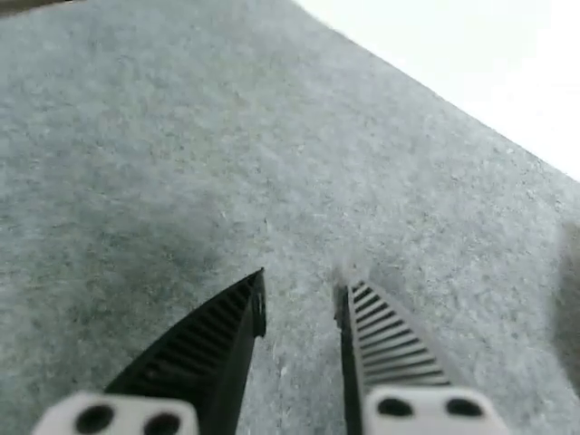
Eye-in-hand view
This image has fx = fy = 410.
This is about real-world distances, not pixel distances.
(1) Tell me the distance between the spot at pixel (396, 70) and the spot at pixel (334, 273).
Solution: Just about 12.0 in.
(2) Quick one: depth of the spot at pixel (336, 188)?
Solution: I'd say 13.6 in.
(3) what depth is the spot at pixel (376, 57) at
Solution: The depth is 19.4 in.
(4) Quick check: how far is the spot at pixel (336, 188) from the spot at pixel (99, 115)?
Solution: Estimated: 8.0 in.
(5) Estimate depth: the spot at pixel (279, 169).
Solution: Maybe 13.5 in.
